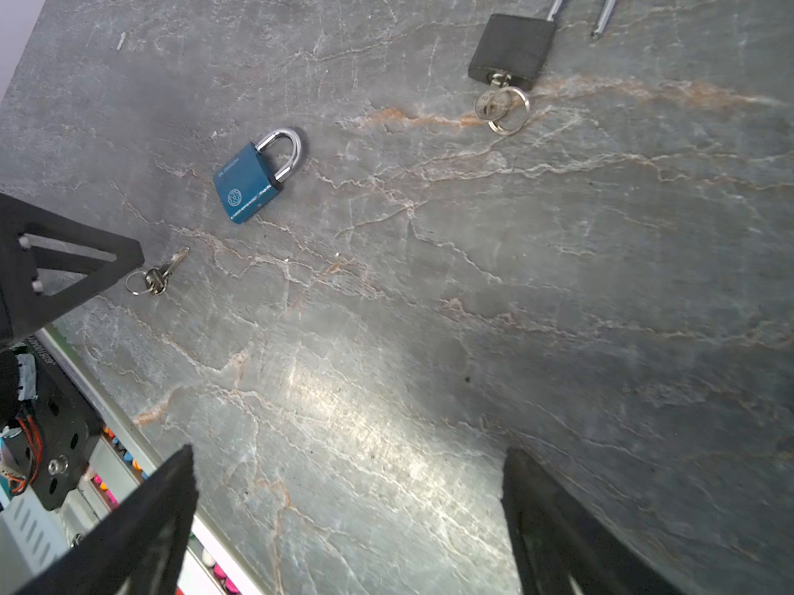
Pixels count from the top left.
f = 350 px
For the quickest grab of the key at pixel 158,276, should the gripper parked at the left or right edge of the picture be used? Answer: left
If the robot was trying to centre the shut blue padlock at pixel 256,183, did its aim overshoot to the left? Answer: no
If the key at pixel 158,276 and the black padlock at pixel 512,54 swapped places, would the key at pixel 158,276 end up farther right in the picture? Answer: yes
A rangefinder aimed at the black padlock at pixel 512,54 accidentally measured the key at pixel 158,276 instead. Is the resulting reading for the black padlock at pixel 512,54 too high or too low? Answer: too high
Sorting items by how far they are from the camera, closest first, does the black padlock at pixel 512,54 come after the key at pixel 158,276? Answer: no
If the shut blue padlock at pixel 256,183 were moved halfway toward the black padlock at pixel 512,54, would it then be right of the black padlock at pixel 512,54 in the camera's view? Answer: no
